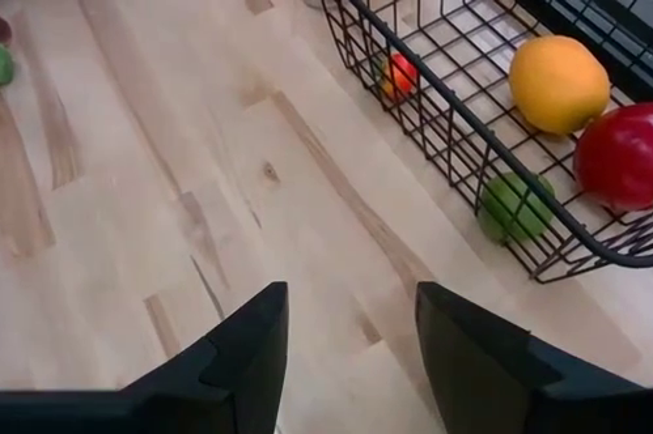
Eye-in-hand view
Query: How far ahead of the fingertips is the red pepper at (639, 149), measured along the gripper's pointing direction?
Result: 15.6 centimetres
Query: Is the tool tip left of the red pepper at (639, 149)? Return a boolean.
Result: true
